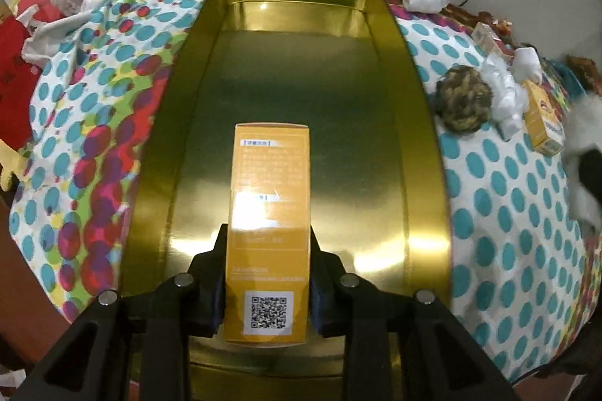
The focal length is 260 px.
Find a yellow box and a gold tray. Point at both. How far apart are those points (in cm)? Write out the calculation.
Yellow box: at (267, 275), depth: about 8.7 cm
Gold tray: at (283, 43), depth: about 21.9 cm
Offset across the image: about 15.3 cm
Depth offset = 21.9 - 8.7 = 13.2 cm
Straight-line distance = sqrt(offset across the image^2 + depth offset^2) = sqrt(15.3^2 + 13.2^2) = 20.2 cm
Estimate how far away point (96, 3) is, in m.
0.267
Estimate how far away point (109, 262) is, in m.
0.147
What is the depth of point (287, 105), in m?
0.189
